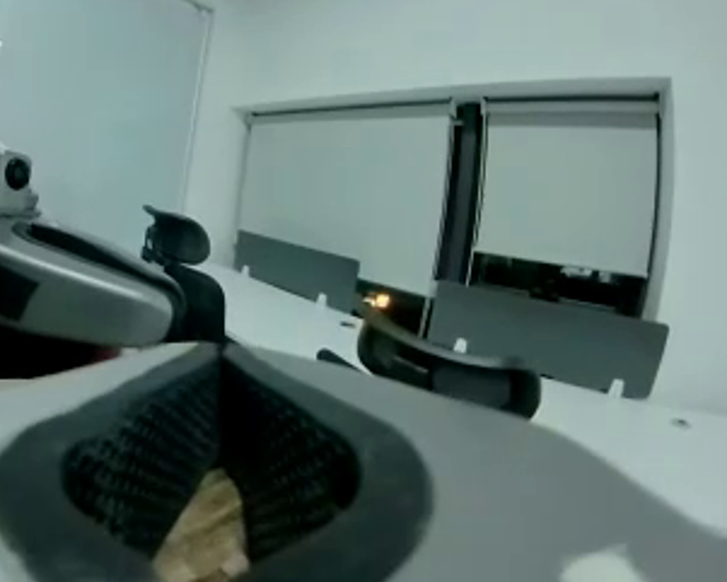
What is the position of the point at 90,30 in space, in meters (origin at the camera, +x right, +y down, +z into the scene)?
(-1.257, -1.210, 1.084)

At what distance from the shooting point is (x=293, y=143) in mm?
2007

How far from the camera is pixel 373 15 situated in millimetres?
1513

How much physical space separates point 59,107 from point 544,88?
2.15 meters

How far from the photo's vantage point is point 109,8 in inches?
43.93

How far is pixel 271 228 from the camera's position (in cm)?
216.4

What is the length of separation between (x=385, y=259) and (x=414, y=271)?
0.499 feet

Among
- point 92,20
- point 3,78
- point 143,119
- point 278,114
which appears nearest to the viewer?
point 3,78

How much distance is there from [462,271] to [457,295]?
0.26 meters

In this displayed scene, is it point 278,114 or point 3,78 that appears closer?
point 3,78

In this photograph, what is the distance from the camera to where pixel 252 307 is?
156.9 centimetres

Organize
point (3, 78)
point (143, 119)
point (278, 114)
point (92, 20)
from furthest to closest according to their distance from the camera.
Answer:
point (278, 114) > point (143, 119) > point (92, 20) > point (3, 78)

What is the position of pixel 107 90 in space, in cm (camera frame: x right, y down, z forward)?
(-123.2, -94.7, 129.1)

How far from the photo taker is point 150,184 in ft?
5.60

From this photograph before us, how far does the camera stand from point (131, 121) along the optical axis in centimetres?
147.2

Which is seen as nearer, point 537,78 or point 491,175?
point 537,78

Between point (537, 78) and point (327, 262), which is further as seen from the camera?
point (327, 262)

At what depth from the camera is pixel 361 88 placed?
5.297ft

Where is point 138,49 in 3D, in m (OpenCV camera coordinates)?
(-1.119, -1.230, 1.347)

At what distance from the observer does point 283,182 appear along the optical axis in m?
2.08

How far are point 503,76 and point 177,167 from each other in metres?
1.73

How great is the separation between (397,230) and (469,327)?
566mm

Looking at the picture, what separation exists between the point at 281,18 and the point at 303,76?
1.563ft
